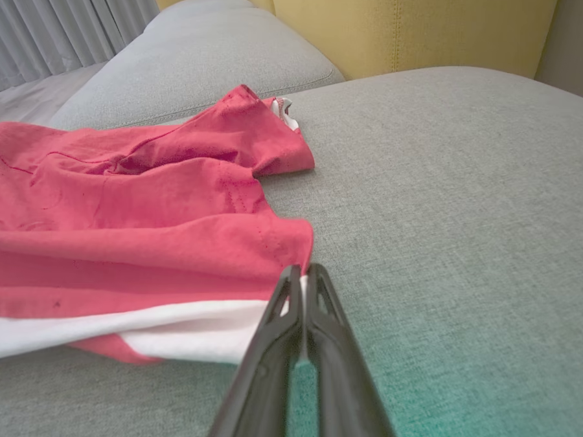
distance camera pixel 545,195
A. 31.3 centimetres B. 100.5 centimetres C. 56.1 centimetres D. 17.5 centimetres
D.
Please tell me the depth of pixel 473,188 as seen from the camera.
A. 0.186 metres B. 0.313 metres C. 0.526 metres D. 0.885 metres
A.
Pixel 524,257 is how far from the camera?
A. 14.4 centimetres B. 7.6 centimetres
A.
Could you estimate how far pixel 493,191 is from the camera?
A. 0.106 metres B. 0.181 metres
B.
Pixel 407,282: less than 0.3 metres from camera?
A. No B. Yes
B.
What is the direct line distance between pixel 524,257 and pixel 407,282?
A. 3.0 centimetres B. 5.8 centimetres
B.
